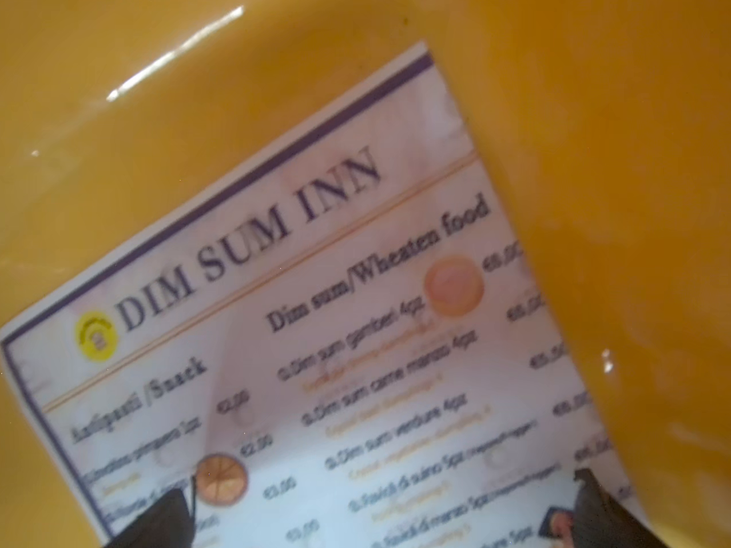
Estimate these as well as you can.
(1) What is the lateral distance, with direction, from the gripper tips to the white DIM SUM INN menu @ x=307, y=359?
Solution: 1.9 cm left
(2) If we only count the gripper's forward direction, how far is the white DIM SUM INN menu @ x=307, y=359 from the fingertips?
Solution: 1.6 cm
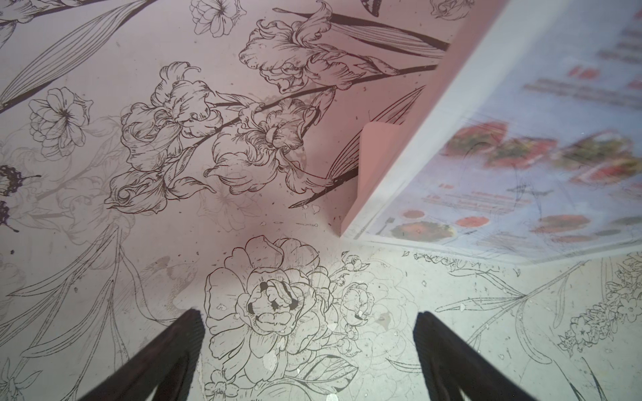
(3) What is the lateral distance, with direction, from the gripper tips to the menu @ x=529, y=187?
Solution: 8.6 cm right
(4) If we only count the gripper's forward direction, how far is the menu @ x=529, y=187 from the fingertips?
Solution: 1.7 cm
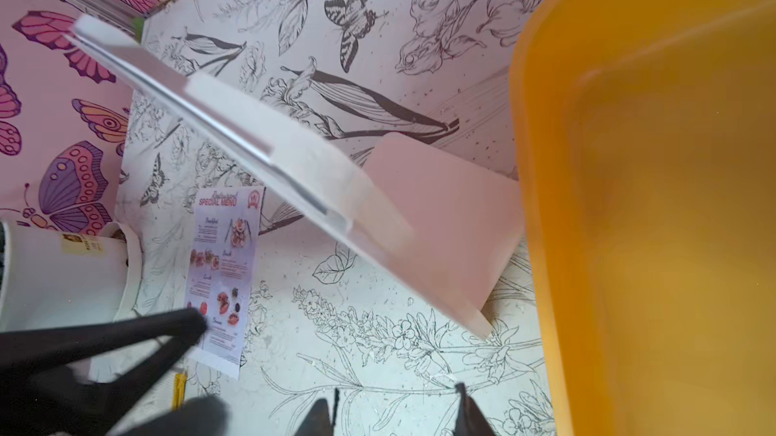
(5) What is the lateral distance, with direction, from the gripper tips to the yellow tray @ x=689, y=70?
Solution: 17.5 cm right
(6) If we only count the gripper's forward direction, how far is the yellow tray @ x=689, y=70 from the fingertips?
Solution: 15.2 cm
